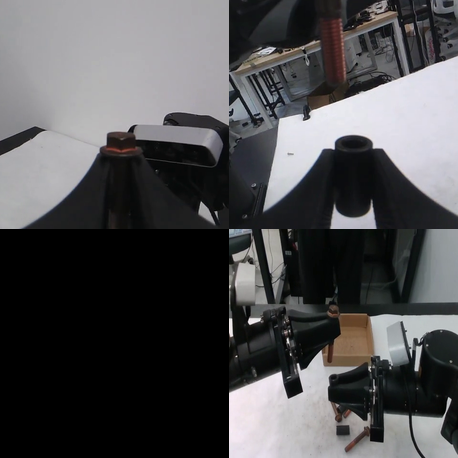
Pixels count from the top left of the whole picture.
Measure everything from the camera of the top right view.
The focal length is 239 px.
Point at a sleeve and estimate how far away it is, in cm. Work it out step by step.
Position in the image: (353, 177)
Edge pixels: (353, 135), (353, 216)
Size in the image = 216 - 135 = 81 px
Physical size: about 3.6 cm
Distance from the camera = focal length * physical size / size in the image = 239 * 3.6 / 81 = 10.6 cm
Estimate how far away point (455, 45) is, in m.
2.417
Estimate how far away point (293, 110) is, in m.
2.476
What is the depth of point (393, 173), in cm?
9.3
